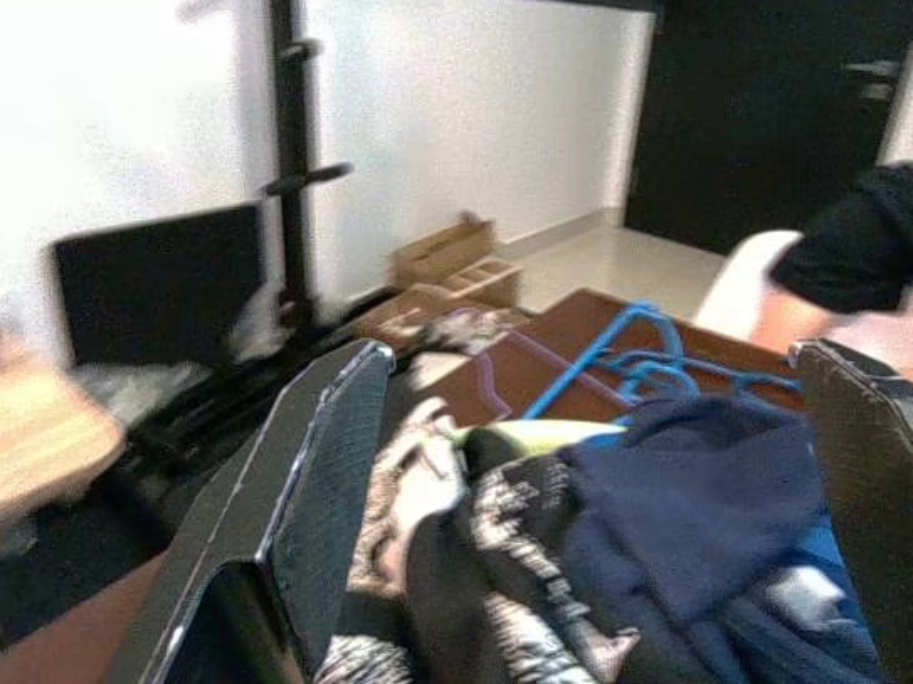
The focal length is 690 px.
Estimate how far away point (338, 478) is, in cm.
8.4
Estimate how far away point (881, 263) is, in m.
0.85
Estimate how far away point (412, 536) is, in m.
0.28
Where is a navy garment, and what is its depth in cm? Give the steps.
Position in the image: (707, 494)
Edges: (572, 486), (785, 556)
Size in the image = sqrt((785 - 572)^2 + (556 - 486)^2) = 224 px
True size: about 9.1 cm
Depth = focal length * true size / size in the image = 690 * 9.1 / 224 = 28.0 cm
